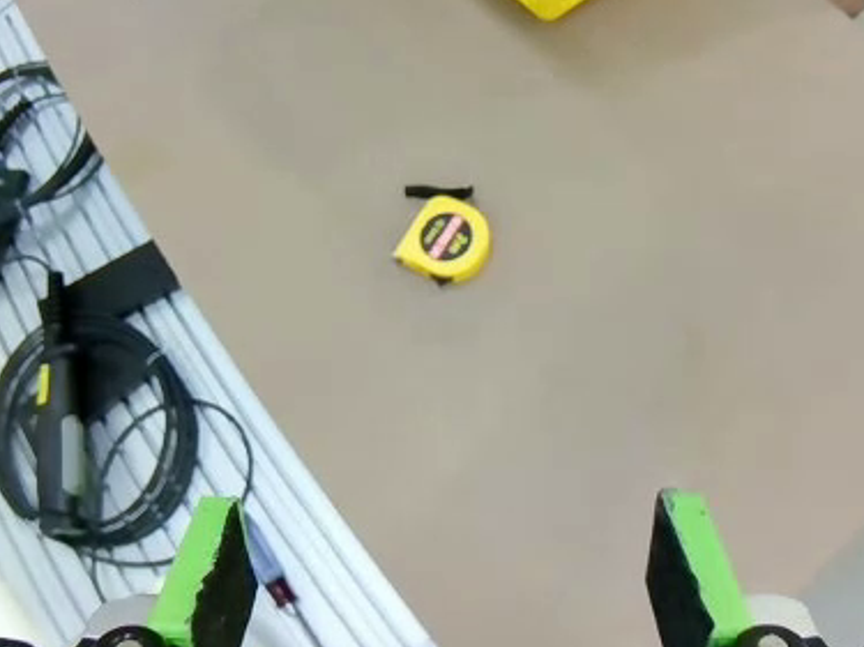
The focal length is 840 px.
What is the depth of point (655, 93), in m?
0.646
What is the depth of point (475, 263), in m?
0.612
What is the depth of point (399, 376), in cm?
61.2
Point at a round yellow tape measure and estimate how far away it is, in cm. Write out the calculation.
Position in the image: (445, 242)
Edge pixels: (440, 282), (445, 190)
Apparent size = √((445 − 440)² + (282 − 190)²) = 92 px
Physical size ≈ 7.1 cm
Depth = focal length × physical size ÷ apparent size = 840 × 7.1 ÷ 92 = 64.8 cm
